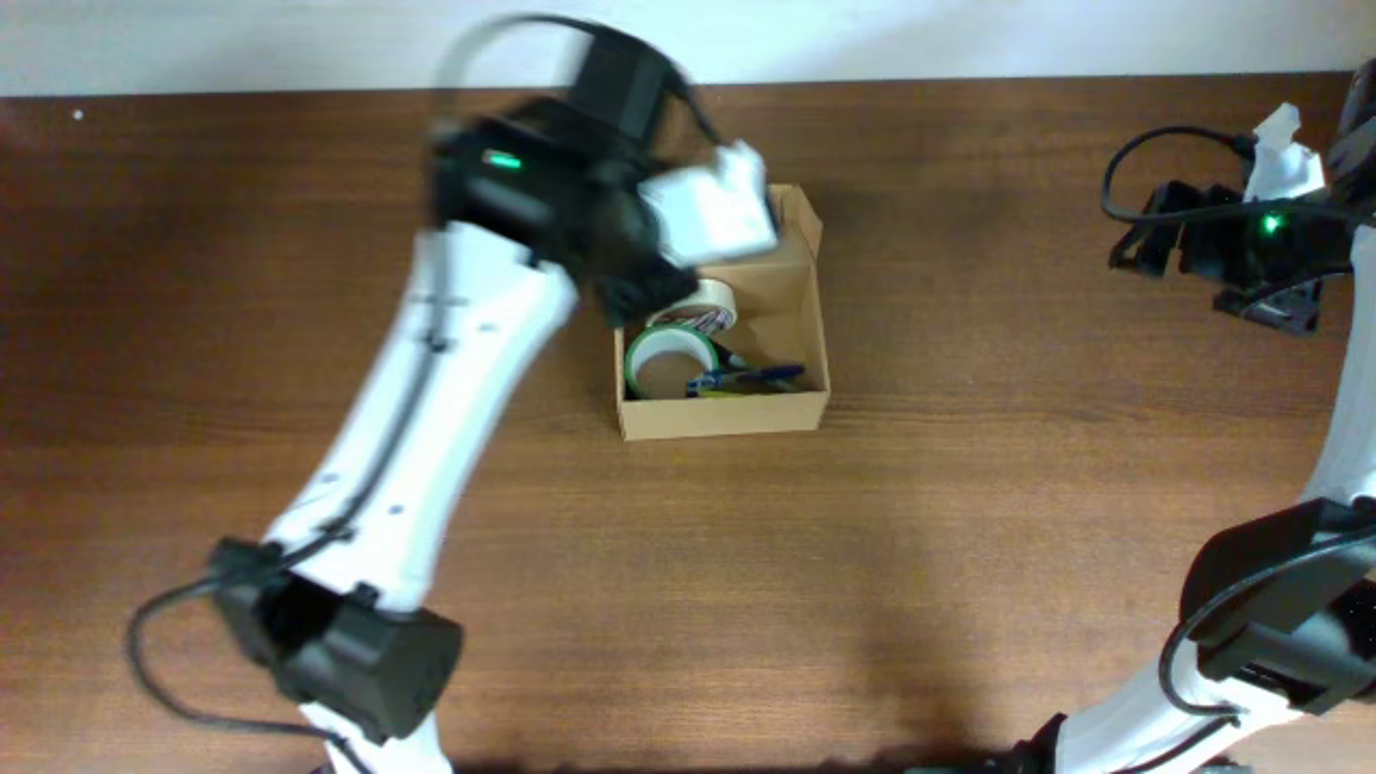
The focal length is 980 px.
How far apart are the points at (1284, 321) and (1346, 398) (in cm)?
22.1
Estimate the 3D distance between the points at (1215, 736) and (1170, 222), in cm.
34.2
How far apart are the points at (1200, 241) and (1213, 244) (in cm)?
1.0
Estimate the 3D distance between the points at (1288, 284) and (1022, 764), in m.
0.379
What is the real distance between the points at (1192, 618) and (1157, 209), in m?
0.302
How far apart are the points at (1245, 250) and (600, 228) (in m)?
0.444
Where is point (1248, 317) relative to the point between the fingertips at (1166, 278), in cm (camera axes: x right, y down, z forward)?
4.6, 3.3, -3.2
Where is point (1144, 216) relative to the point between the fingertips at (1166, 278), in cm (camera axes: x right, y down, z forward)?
-4.2, -4.0, -5.5
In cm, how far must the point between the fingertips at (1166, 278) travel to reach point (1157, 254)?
9.4
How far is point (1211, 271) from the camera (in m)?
0.667
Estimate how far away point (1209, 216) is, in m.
0.671
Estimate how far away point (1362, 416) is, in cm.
47.5
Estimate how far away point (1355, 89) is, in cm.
61.1
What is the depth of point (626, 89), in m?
0.527
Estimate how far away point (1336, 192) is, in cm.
55.3
